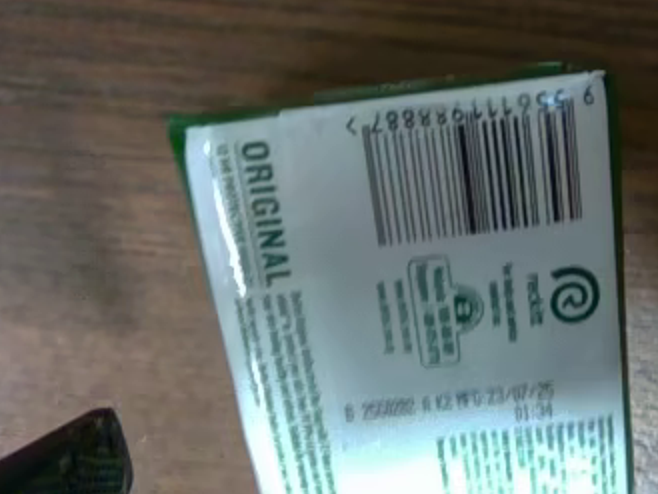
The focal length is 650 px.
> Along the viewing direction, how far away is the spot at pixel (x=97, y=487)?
Close to 9.7 cm.
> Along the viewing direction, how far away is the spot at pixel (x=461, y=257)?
Close to 7.9 cm.
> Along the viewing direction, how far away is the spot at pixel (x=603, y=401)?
Close to 8.3 cm.
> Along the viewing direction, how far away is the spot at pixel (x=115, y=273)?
Close to 12.0 cm.
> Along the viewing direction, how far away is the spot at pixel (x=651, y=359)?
Close to 10.8 cm.
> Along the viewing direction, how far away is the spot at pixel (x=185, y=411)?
Close to 12.6 cm.
